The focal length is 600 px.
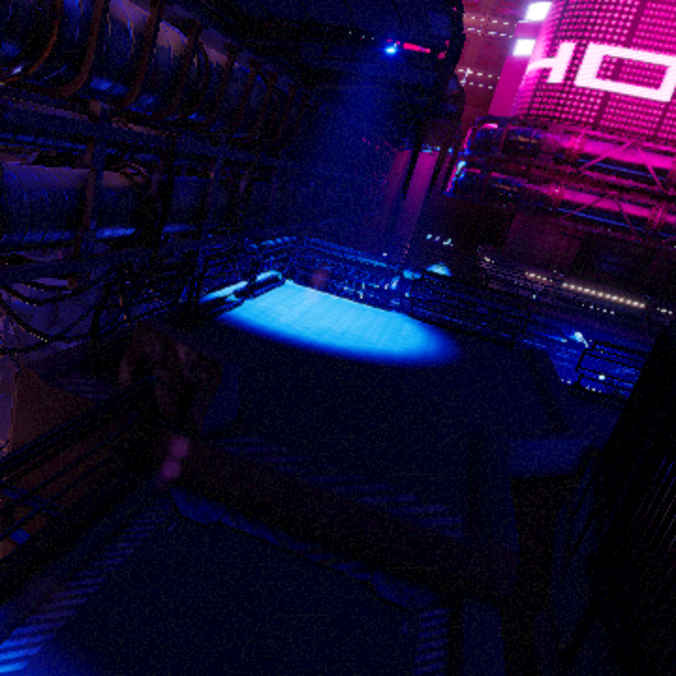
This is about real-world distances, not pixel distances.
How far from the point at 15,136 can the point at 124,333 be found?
137 inches

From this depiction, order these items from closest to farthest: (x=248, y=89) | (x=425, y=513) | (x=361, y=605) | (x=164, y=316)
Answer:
(x=361, y=605)
(x=425, y=513)
(x=164, y=316)
(x=248, y=89)

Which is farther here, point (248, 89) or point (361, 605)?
point (248, 89)

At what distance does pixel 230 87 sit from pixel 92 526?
11358 mm

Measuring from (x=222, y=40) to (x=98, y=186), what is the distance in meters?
5.18

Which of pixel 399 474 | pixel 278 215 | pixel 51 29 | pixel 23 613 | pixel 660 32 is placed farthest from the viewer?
pixel 660 32

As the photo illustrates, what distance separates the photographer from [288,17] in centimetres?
1188

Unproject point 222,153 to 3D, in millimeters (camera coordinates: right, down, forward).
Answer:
(-2798, -4314, 14008)

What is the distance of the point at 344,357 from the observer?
10.9 meters

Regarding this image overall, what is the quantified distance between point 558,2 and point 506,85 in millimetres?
14459

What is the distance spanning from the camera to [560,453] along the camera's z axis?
967 cm

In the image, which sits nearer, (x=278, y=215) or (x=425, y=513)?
(x=425, y=513)

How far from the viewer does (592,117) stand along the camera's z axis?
34827mm

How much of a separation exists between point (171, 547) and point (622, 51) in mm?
36514

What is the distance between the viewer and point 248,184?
664 inches

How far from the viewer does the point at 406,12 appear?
32.1 feet

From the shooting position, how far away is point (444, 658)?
5.38 meters

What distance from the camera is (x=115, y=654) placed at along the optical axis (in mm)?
4265

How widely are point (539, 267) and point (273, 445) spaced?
34461 mm

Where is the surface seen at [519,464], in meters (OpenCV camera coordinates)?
(2.56, 1.88, 9.19)

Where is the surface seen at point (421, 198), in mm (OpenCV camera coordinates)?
(5934, -10569, 47669)

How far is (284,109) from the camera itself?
59.6 feet

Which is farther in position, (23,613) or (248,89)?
(248,89)
